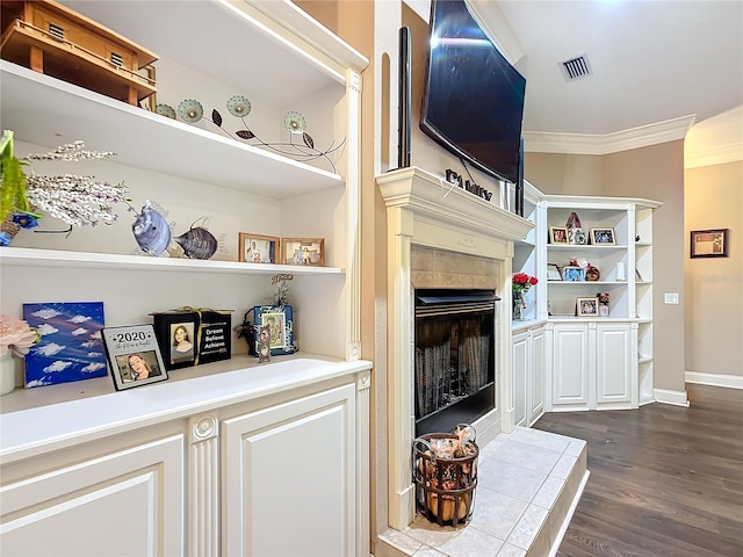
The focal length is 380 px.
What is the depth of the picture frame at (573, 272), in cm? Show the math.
Edges: (561, 273), (585, 273)
Actual size ≈ 25.9 cm
Apparent size = 585 - 561 = 24 px
Distance = focal length · actual size / apparent size = 380 · 25.9 / 24 = 410.1 cm
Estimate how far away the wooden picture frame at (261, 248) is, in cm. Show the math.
Edges: (238, 248), (280, 248)
Actual size ≈ 15.8 cm
Apparent size = 280 - 238 = 42 px
Distance = focal length · actual size / apparent size = 380 · 15.8 / 42 = 143.0 cm
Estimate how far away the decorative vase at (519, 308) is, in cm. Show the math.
Edges: (519, 292), (518, 320)
Actual size ≈ 26.1 cm
Apparent size = √((519 - 518)² + (320 - 292)²) = 28 px
Distance = focal length · actual size / apparent size = 380 · 26.1 / 28 = 354.2 cm
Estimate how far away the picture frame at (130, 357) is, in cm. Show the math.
Edges: (127, 325), (141, 386)
Actual size ≈ 18.0 cm
Apparent size = √((141 - 127)² + (386 - 325)²) = 63 px
Distance = focal length · actual size / apparent size = 380 · 18.0 / 63 = 108.6 cm
